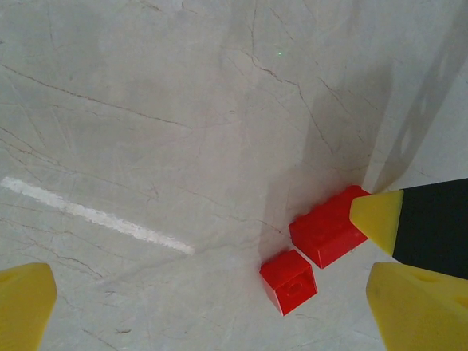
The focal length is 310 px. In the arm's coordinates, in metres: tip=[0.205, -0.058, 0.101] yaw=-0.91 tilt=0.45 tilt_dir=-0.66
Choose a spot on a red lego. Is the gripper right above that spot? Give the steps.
Red lego: pixel (323, 233)
Going straight down, the gripper lands at: (139, 176)
Offset right in the image ≈ 0.114 m
Offset up in the image ≈ -0.053 m
Image right, in the arm's axes = (cos(yaw), sin(yaw)) = (cos(-0.91), sin(-0.91)) = (0.614, -0.790)
Image up, in the arm's axes = (-sin(yaw), cos(yaw)) = (0.790, 0.614)
Move = offset right * image right + offset up * image up = 0.114 * (0.614, -0.790) + (-0.053) * (0.790, 0.614) = (0.028, -0.123) m
Target = tip + move = (0.205, -0.058) + (0.028, -0.123) = (0.233, -0.181) m
Length of the move = sqrt(0.028^2 + (-0.123)^2) = 0.126 m
Lined up (within 0.02 m)? 0.126 >= 0.02, so no
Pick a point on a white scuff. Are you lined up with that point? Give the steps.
White scuff: pixel (98, 217)
Going straight down, the gripper lands at: (139, 176)
Offset right in the image ≈ -0.023 m
Offset up in the image ≈ -0.020 m
Image right, in the arm's axes = (cos(yaw), sin(yaw)) = (cos(-0.91), sin(-0.91)) = (0.614, -0.790)
Image up, in the arm's axes = (-sin(yaw), cos(yaw)) = (0.790, 0.614)
Move = offset right * image right + offset up * image up = -0.023 * (0.614, -0.790) + (-0.020) * (0.790, 0.614) = (-0.030, 0.006) m
Target = tip + move = (0.205, -0.058) + (-0.030, 0.006) = (0.175, -0.052) m
Length of the move = sqrt((-0.030)^2 + 0.006^2) = 0.031 m
Lined up (within 0.02 m)? 0.031 >= 0.02, so no
